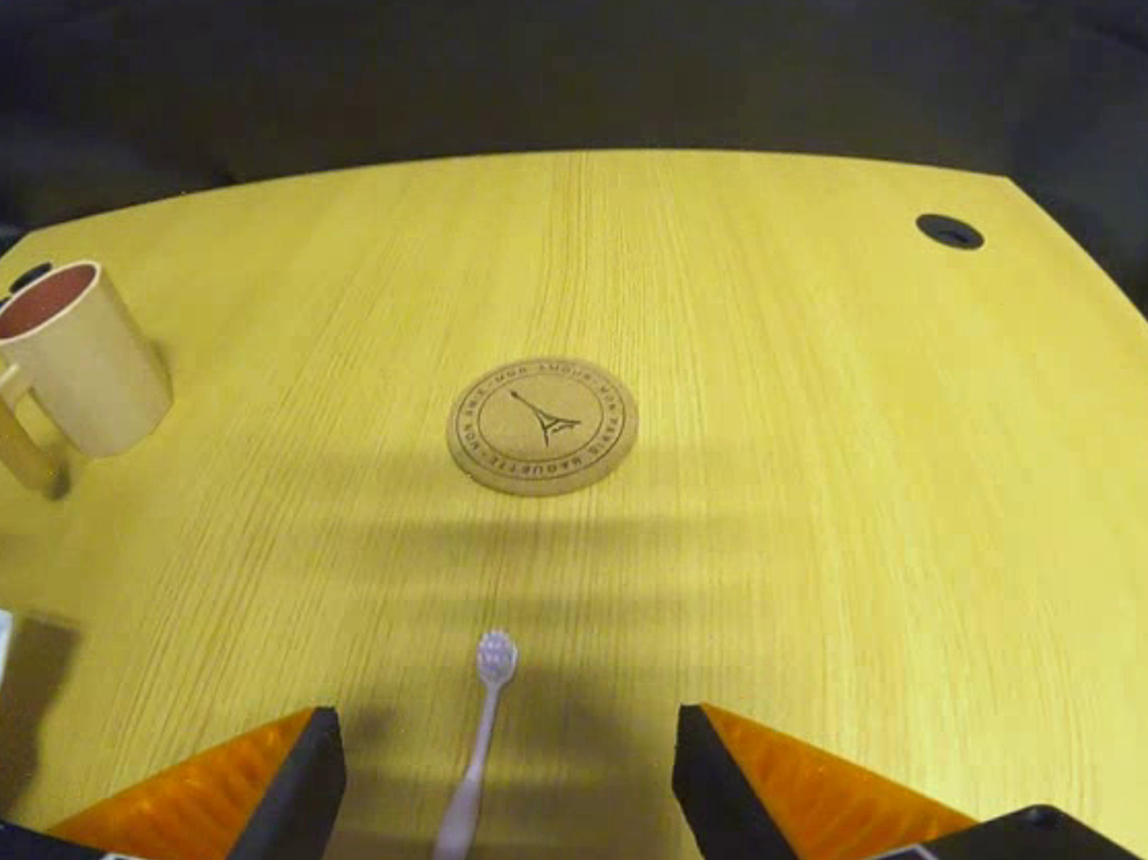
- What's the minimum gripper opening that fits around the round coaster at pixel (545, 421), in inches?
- My estimate is 3.6 inches.
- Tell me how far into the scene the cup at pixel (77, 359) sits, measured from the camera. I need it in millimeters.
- 305 millimeters.
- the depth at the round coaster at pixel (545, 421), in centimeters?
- The camera is 32.4 centimeters from the round coaster at pixel (545, 421).
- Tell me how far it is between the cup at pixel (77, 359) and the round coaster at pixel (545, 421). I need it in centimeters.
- They're about 25.1 centimeters apart.
